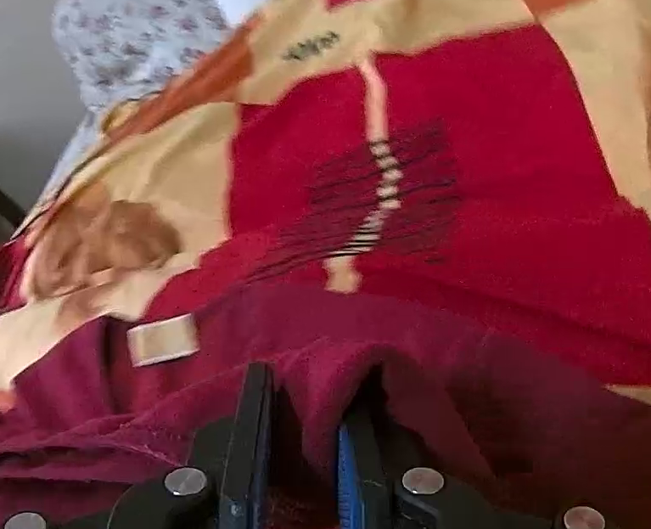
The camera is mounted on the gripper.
Judging by eye, the surface at [297, 447] is 9.8 cm from the camera.
Looking at the surface at [187, 313] and the surface at [51, 87], what sits nearer the lens is the surface at [187, 313].
The z-distance from the camera to the surface at [537, 385] is 14.8 cm.
The range from the camera to the surface at [329, 295] is 20.3 cm.
Along the camera's viewing axis, the surface at [576, 260] is 18.0 cm out.
Along the camera's viewing axis, the surface at [235, 453] is 8.2 cm out.
The real-world distance between the surface at [329, 295] and the surface at [537, 385] is approximately 8.7 cm.
